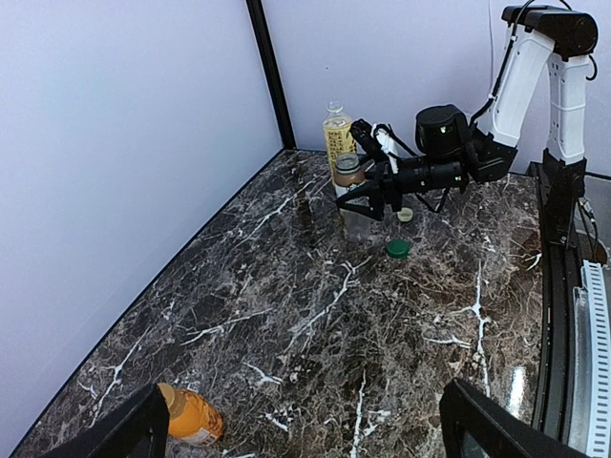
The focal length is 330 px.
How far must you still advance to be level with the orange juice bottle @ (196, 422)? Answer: Approx. 5.7 inches.
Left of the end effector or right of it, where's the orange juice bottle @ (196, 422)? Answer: Left.
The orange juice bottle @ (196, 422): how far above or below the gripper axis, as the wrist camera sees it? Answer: 9.9 inches down.
